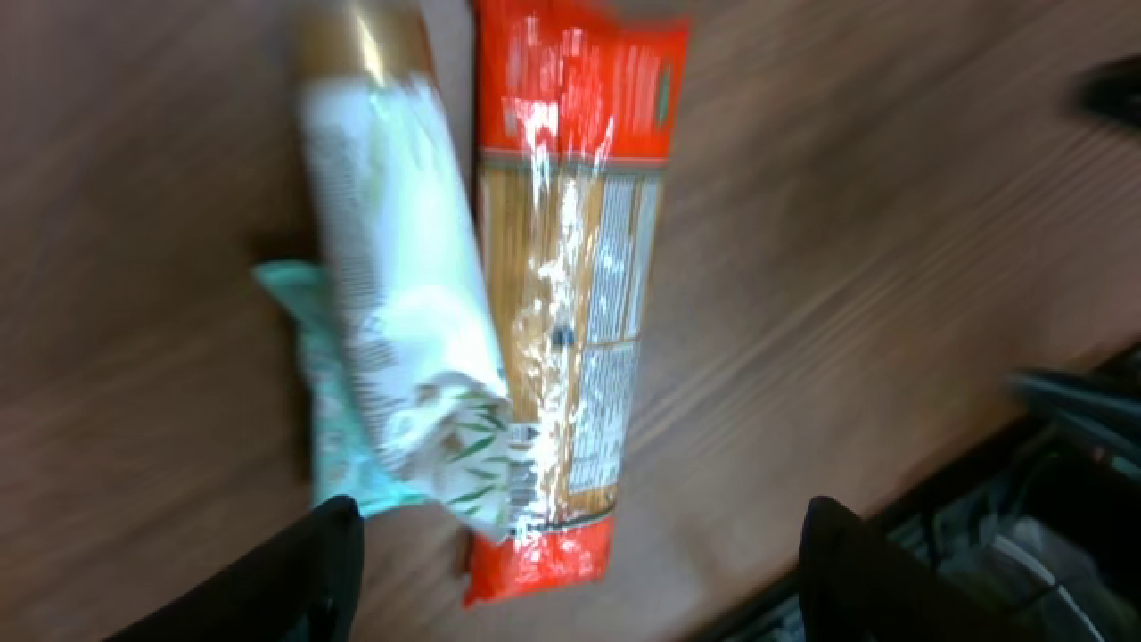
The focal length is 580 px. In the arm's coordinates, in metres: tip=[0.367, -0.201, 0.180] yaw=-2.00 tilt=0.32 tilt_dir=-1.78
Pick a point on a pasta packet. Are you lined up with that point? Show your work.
Pasta packet: pixel (580, 72)
Where the gripper would land: (455, 274)
Gap right in the picture ≈ 0.055 m
Gap up in the picture ≈ 0.072 m
Picture right, in the arm's axes = (cos(yaw), sin(yaw)) = (cos(-2.00), sin(-2.00)) = (-0.416, -0.909)
Picture up, in the arm's axes = (-sin(yaw), cos(yaw)) = (0.909, -0.416)
Move = gap right × picture right + gap up × picture up = 0.055 × (-0.416, -0.909) + 0.072 × (0.909, -0.416) = (0.043, -0.080) m
Goal = tip + move = (0.367, -0.201) + (0.043, -0.080) = (0.410, -0.281) m
Distance to move = √(0.043² + (-0.080)²) = 0.091 m
Lined up (within 0.02 m)? 0.091 ≥ 0.02, so no
